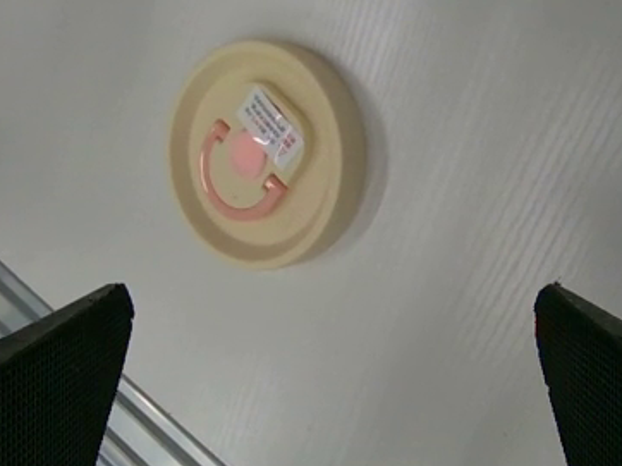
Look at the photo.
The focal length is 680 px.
<question>How far from the camera would you say the surface at (490, 93) is? A rough figure will do. Tell me briefly.</question>
<answer>About 28 centimetres from the camera.</answer>
<question>From where the camera is, is the surface at (182, 437) the more distant one compared to the surface at (504, 391)? (yes/no)</question>
<answer>Yes.</answer>
<question>Taking depth into account, what's the distance between the surface at (353, 45) and the surface at (413, 447)? A rough figure will do. Tell me briefly.</question>
<answer>Roughly 19 centimetres in a straight line.</answer>
<question>What's the range from the camera to the surface at (353, 45)? A rough figure will do. Tell me briefly.</question>
<answer>It's about 31 centimetres away.</answer>
<question>Which is closer to the camera if you compare the surface at (181, 38) and the surface at (413, 447)? Tell me briefly.</question>
<answer>Should be the surface at (413, 447).</answer>
<question>What's the distance from my viewpoint to the surface at (172, 16)? A rough figure will do. Tell me briefly.</question>
<answer>It's about 38 centimetres away.</answer>
<question>how far apart the surface at (504, 391) and the surface at (172, 16)
A rough figure will do. Tell me briefly.</question>
<answer>Approximately 26 centimetres.</answer>
